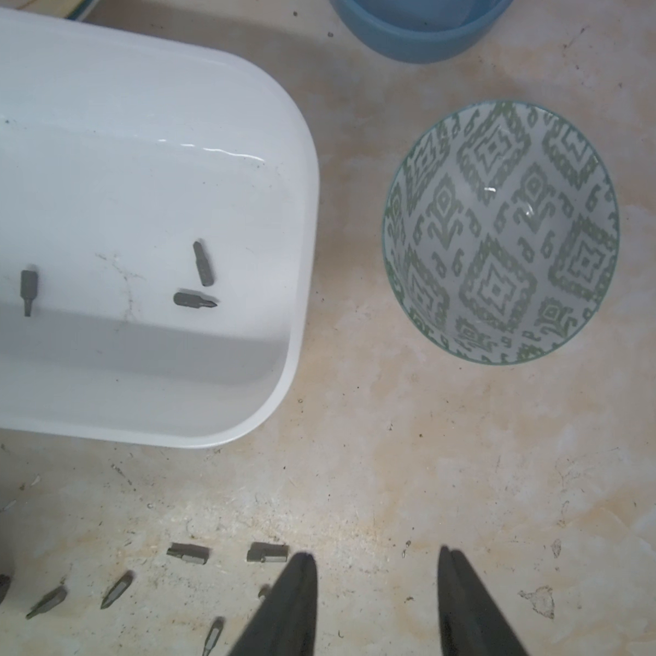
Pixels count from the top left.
(1) my fingertips and the patterned bowl seen at (501, 217): how far apart? Report lengths in mm. Leave out the unit.
Solution: 191
